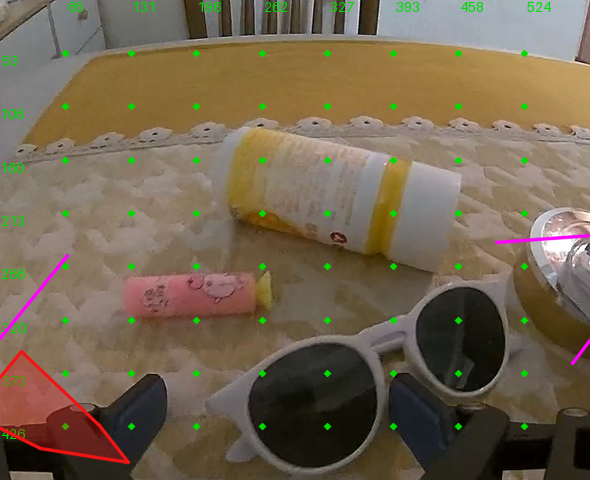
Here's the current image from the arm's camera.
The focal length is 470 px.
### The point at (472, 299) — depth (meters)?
0.158

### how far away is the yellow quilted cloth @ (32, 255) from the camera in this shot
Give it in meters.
0.213

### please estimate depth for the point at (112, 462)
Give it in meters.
0.072

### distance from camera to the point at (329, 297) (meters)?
0.195

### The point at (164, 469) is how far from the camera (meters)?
0.137

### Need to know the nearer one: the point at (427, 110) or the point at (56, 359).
point at (56, 359)

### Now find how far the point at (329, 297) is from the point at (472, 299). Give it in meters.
0.061

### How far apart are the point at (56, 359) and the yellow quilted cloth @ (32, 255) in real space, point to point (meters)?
0.072

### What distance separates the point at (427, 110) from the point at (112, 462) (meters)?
0.307

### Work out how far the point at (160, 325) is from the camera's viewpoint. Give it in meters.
0.182

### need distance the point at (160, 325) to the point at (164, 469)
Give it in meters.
0.062

